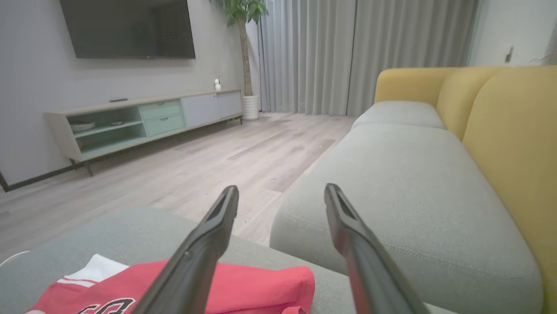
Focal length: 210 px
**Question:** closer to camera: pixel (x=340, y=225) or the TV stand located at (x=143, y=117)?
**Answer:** pixel (x=340, y=225)

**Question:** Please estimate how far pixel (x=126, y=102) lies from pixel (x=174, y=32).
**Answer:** approximately 102.6 centimeters

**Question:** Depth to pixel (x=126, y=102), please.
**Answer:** approximately 185.2 centimeters

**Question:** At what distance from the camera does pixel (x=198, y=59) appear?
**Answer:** approximately 272.9 centimeters

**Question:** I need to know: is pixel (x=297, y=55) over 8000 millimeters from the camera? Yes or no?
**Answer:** no

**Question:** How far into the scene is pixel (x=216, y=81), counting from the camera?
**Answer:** approximately 302.4 centimeters

